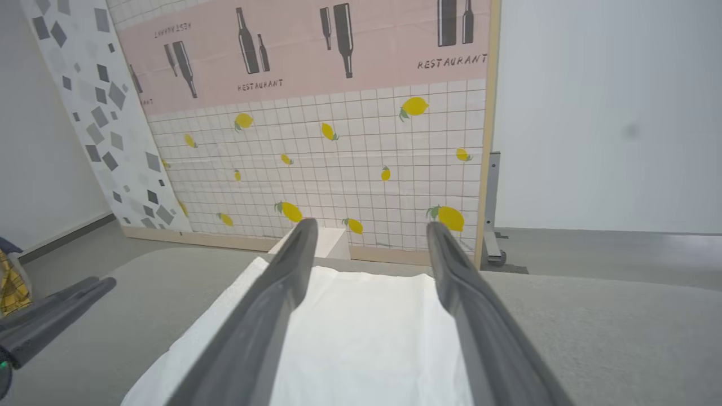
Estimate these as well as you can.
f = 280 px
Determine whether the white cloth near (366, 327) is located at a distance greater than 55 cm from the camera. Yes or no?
no
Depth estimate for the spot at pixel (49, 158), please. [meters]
1.387 m
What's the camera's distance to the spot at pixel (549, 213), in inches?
35.3 in
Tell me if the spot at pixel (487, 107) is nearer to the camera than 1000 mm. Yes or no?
yes
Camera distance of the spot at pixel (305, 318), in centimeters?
34.1 cm
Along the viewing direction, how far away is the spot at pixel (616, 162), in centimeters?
77.7 cm
